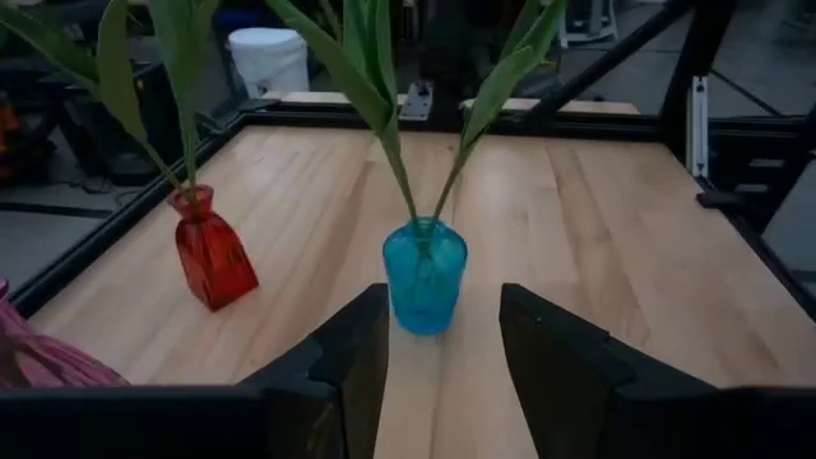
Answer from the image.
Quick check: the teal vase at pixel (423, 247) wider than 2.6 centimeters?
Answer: yes
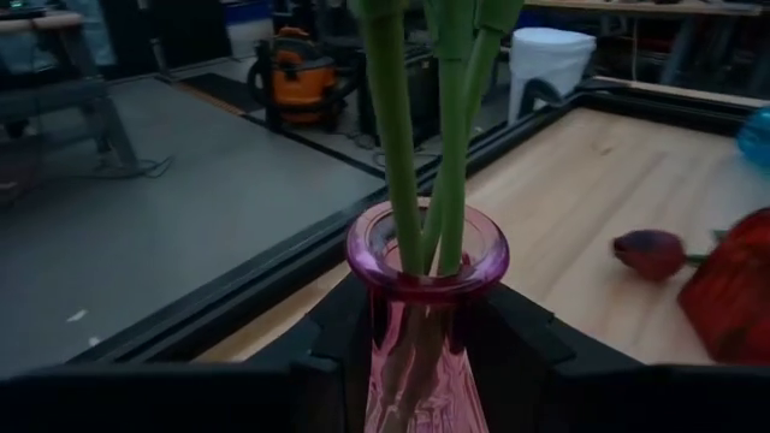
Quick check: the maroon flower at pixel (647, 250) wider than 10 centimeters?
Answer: no
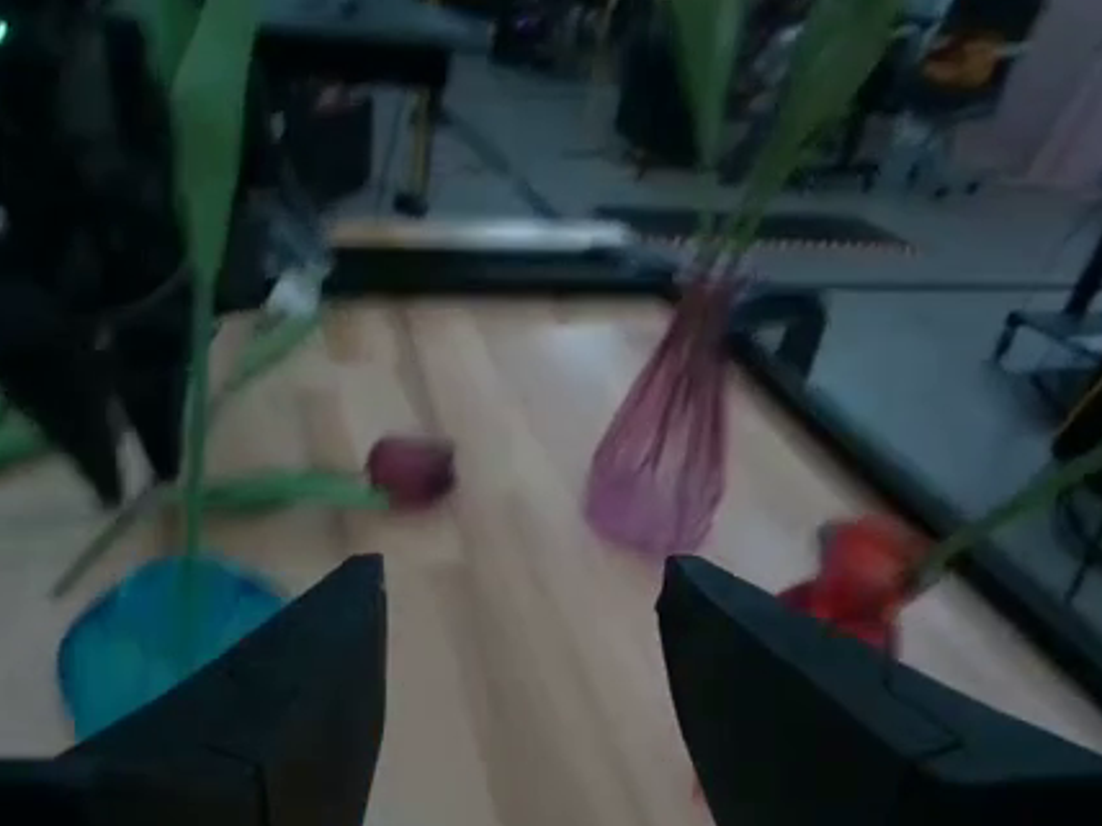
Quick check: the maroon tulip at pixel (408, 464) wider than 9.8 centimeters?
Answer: no
